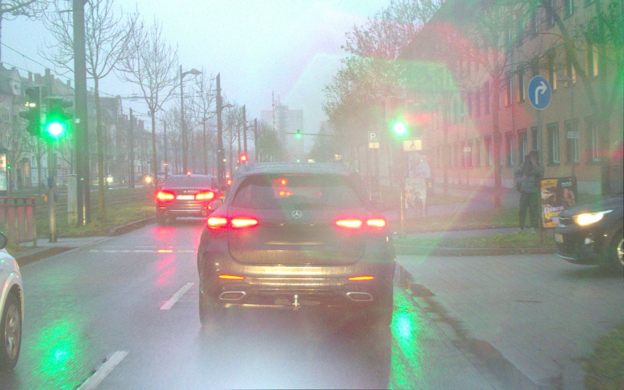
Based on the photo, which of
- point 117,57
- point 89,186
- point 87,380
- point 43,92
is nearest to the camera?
point 87,380

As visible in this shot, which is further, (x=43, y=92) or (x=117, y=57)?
(x=117, y=57)

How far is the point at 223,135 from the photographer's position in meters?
9.69

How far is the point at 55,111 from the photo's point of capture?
80.9 ft

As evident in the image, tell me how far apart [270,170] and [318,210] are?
534mm

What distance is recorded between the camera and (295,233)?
9.69 meters

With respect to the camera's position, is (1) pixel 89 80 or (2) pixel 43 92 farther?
(1) pixel 89 80

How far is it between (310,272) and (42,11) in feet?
42.8

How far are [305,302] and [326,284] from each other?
237mm

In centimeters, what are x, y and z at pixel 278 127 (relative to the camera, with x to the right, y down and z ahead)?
(-28, -55, 973)

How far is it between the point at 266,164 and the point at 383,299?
60.9 inches

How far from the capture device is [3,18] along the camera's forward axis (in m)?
21.9

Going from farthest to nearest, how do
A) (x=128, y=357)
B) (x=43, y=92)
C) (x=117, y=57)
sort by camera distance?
(x=117, y=57) > (x=43, y=92) > (x=128, y=357)

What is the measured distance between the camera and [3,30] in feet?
71.3

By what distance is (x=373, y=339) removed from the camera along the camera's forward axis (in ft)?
31.7

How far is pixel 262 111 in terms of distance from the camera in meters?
9.68

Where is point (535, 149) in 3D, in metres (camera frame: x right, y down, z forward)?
(3.94, -0.72, 19.46)

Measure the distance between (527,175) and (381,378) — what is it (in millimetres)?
10545

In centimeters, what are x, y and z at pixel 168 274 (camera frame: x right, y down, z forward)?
(-122, 71, 958)

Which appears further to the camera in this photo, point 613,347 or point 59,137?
point 59,137

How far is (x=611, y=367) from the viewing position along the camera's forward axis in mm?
7659

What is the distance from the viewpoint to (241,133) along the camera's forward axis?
955cm

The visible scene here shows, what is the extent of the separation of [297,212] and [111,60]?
24.4 meters
